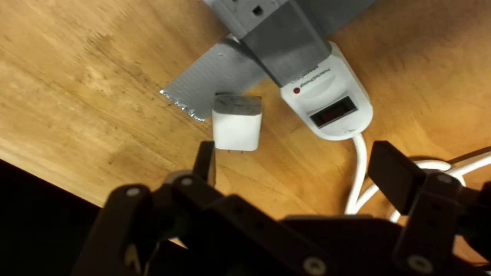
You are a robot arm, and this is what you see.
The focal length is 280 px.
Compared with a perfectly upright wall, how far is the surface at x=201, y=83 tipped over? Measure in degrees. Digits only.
88
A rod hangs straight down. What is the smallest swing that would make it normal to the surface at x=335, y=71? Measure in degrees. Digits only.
7
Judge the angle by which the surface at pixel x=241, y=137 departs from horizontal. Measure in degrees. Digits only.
1
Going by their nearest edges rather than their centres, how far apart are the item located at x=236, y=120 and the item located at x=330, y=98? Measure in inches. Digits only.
1.0
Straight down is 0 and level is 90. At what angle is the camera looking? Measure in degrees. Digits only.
43
